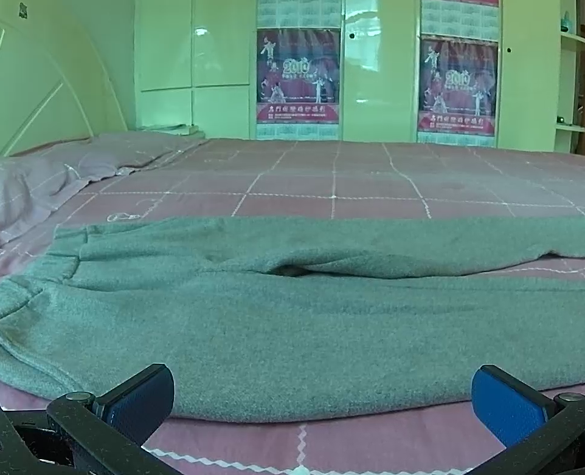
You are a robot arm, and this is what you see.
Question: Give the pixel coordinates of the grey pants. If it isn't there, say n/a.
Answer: [301, 320]

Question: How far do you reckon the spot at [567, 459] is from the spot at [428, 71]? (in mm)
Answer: 2133

